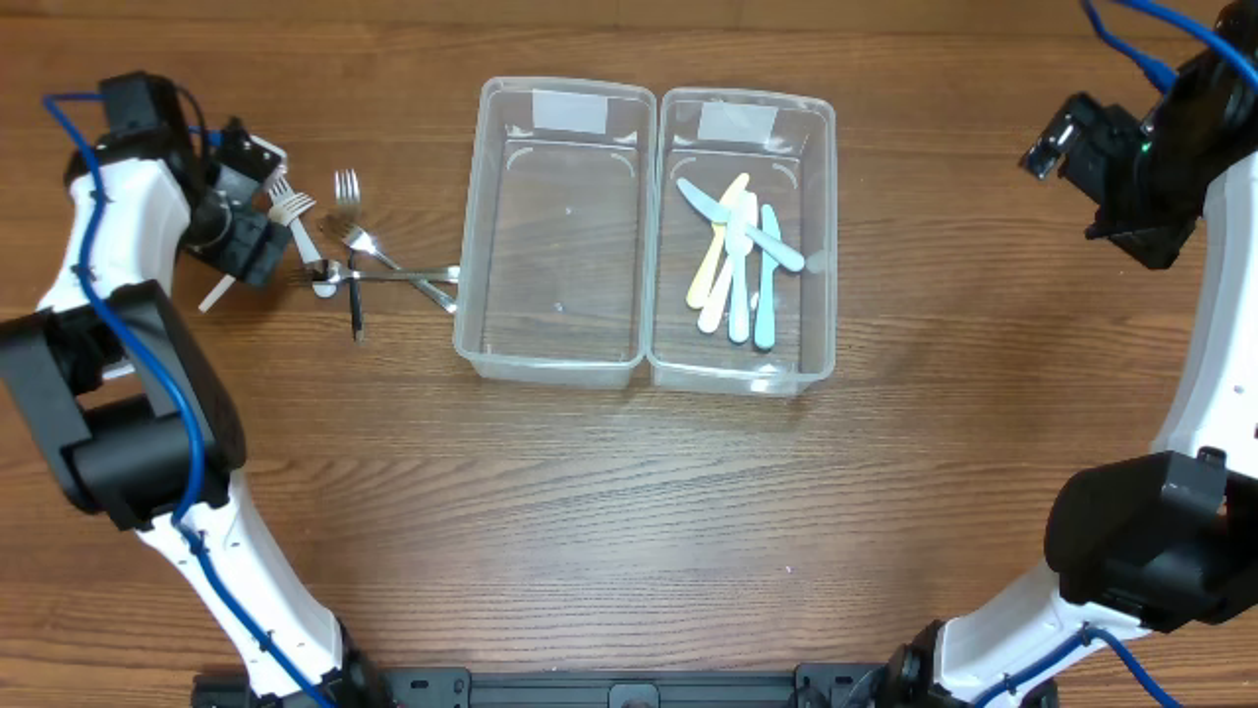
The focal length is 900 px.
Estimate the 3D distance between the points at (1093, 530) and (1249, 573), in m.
0.07
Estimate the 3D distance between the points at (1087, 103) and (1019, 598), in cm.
37.3
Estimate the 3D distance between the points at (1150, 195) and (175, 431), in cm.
65.1
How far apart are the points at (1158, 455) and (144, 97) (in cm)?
75.5
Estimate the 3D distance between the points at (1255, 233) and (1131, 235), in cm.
20.8
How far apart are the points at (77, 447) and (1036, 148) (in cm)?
68.3
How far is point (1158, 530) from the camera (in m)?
0.45
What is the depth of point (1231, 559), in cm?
48.3
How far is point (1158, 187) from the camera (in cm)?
61.1
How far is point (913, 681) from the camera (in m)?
0.71
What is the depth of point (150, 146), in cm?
65.2
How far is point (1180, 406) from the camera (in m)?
0.48
